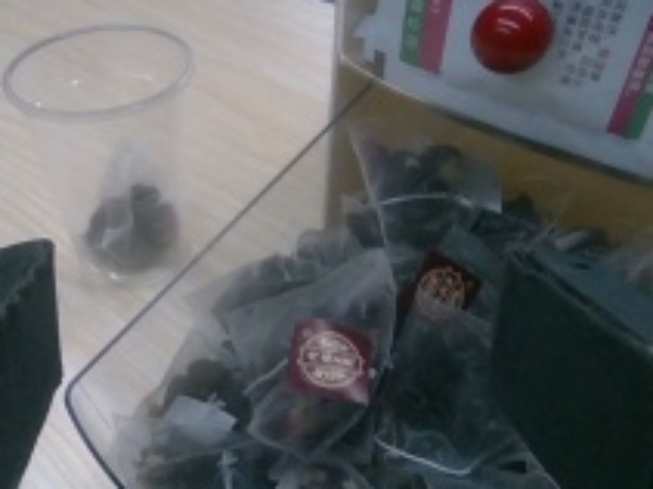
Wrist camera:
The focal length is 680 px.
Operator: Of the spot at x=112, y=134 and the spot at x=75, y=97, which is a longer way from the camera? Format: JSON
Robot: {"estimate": "spot at x=75, y=97"}
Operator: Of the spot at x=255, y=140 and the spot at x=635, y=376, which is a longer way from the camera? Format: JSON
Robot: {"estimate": "spot at x=255, y=140"}
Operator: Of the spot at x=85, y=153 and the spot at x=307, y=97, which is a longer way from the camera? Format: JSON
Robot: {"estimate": "spot at x=307, y=97"}
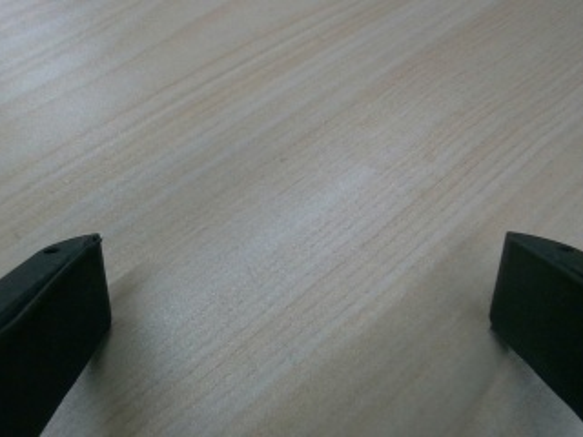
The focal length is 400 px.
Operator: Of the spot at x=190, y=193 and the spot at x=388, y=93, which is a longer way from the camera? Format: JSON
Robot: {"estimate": "spot at x=388, y=93"}
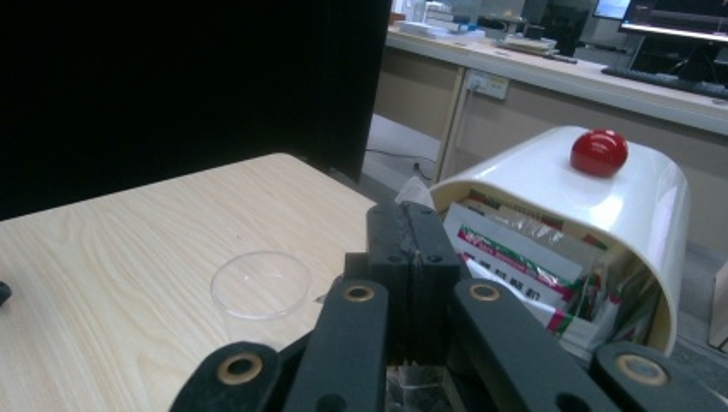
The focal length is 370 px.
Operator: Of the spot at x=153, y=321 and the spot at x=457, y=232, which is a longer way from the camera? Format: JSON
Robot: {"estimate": "spot at x=153, y=321"}
